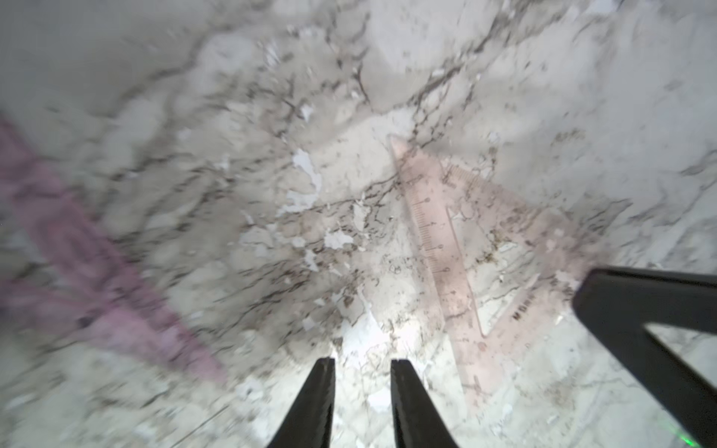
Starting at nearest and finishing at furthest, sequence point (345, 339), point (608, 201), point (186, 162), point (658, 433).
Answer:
point (186, 162)
point (345, 339)
point (608, 201)
point (658, 433)

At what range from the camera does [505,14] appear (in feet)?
0.408

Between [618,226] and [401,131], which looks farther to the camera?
[618,226]

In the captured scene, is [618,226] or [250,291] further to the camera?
[618,226]

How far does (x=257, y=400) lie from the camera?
12.0 centimetres

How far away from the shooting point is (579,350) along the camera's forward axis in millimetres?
158

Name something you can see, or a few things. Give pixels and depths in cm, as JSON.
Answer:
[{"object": "pink set square", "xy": [437, 239], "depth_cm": 13.0}]

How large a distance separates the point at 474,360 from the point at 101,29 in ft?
0.720

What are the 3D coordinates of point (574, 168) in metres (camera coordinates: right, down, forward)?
(0.121, -0.032, 0.142)

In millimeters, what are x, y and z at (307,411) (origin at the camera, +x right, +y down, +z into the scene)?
(-14, 46, 67)

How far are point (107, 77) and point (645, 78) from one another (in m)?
0.268

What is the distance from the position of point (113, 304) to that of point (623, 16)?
11.23 inches

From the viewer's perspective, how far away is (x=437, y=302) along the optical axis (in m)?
0.134

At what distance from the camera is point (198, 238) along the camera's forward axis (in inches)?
4.24

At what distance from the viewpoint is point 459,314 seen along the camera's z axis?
13.7 cm

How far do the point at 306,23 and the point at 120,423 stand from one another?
0.182 meters

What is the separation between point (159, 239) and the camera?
0.105 m

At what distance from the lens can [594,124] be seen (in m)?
0.142
